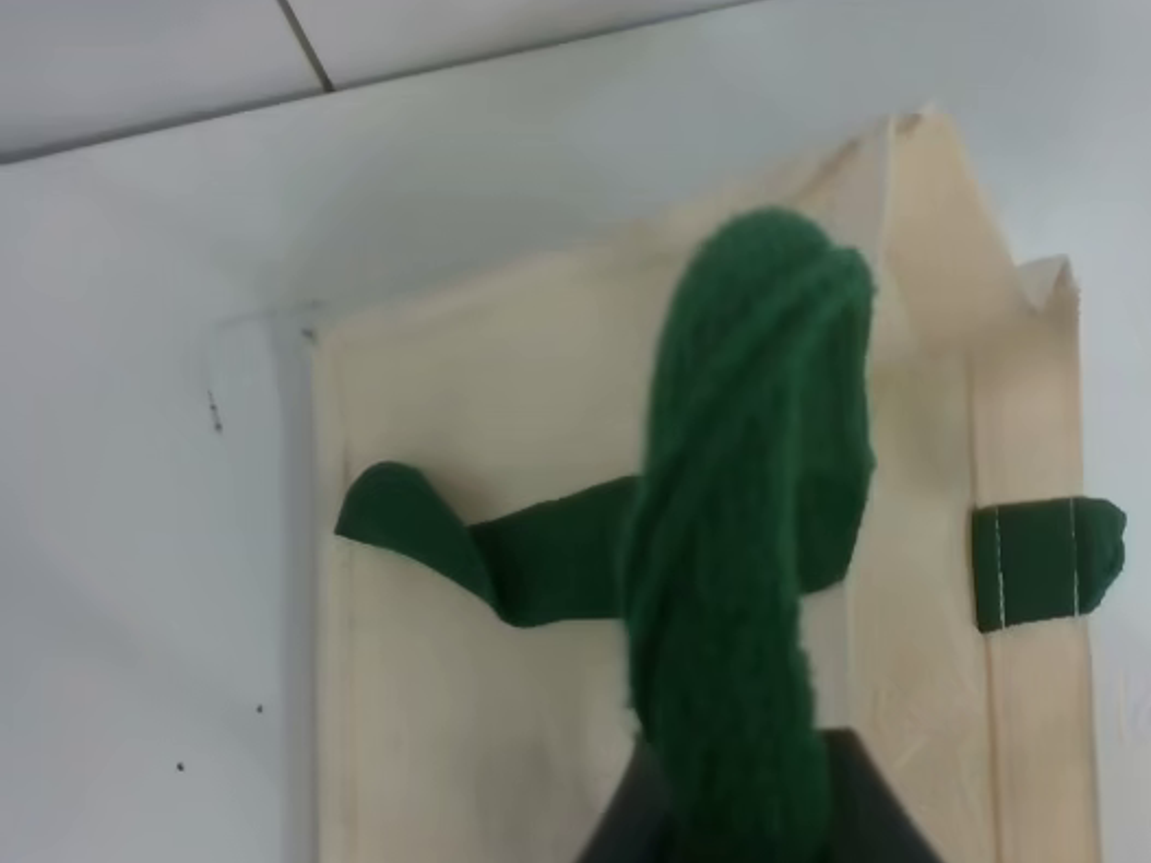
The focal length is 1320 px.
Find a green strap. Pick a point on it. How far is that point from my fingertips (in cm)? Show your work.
Where the fingertips would meet: pixel (747, 829), depth ≈ 12.4 cm
Green strap: pixel (1045, 558), depth ≈ 43.4 cm
Ahead = object depth − fingertip depth = 43.4 − 12.4 = 31.0 cm
Right of the fingertips ≈ 10.6 cm
Down from the fingertips ≈ -1.3 cm
Total distance = √(ahead² + right² + down²) = √(31.0² + 10.6² + (-1.3)²) = 32.8 cm
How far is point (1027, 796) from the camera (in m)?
0.424
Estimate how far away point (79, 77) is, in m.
0.449
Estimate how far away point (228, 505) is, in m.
0.464
